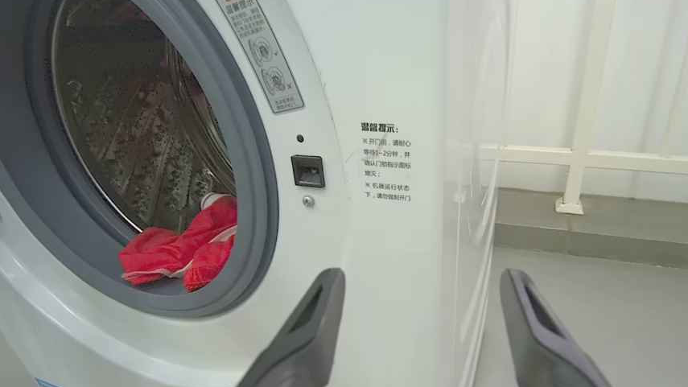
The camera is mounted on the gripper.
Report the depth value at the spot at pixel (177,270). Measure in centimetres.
About 44.0 cm.
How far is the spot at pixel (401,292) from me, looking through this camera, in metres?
About 0.257 m.
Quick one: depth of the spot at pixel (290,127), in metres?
About 0.266 m.
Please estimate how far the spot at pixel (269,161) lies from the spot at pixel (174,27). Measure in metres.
About 0.100 m.
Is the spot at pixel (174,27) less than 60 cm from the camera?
Yes.
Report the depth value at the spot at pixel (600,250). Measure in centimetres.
About 85.3 cm.
